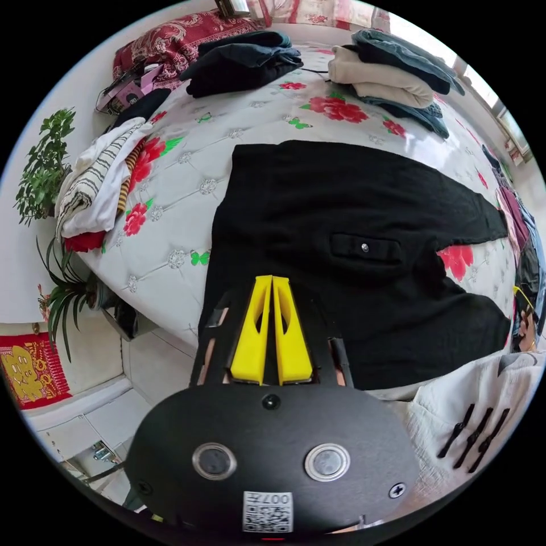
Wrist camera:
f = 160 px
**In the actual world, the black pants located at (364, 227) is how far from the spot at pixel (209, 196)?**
23 cm

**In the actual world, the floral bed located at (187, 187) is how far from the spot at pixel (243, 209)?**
12 cm

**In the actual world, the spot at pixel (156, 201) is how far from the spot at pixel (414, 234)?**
44 cm

